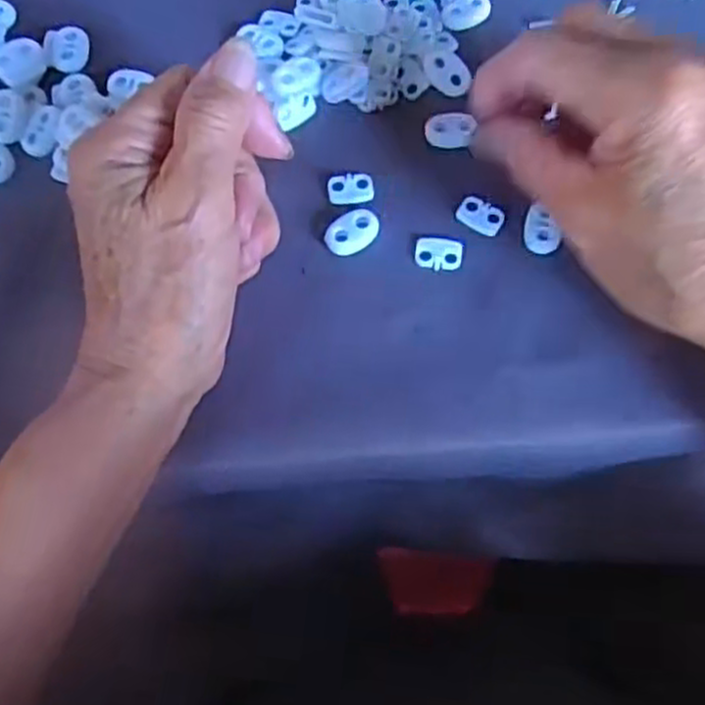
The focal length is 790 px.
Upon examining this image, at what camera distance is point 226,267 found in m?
0.26

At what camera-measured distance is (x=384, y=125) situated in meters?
0.34

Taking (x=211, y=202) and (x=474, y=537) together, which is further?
(x=474, y=537)

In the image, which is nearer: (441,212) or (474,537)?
(441,212)

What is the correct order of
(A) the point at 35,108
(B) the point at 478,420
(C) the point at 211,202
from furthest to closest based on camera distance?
(A) the point at 35,108 → (B) the point at 478,420 → (C) the point at 211,202

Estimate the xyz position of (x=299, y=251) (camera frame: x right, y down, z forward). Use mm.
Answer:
(-21, -40, 313)

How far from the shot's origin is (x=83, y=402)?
24.9 cm

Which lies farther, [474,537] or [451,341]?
[474,537]

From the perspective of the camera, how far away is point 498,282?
0.31 m

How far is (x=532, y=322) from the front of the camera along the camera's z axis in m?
0.30

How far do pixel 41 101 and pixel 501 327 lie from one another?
0.715 ft

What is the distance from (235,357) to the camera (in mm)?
299

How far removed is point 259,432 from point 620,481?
0.18 metres

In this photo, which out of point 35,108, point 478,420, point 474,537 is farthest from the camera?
point 474,537

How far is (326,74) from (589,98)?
136 millimetres

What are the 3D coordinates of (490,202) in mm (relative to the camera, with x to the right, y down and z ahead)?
(57, -61, 320)

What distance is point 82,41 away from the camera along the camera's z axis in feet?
1.16

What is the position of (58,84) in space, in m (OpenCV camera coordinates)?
(-0.128, -0.117, 0.346)

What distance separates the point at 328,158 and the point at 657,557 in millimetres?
238

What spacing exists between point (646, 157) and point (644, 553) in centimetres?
21.3

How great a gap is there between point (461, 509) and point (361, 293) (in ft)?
0.41

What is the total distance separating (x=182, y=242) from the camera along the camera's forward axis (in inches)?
9.61

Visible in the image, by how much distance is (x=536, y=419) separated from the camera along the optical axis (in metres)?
0.30
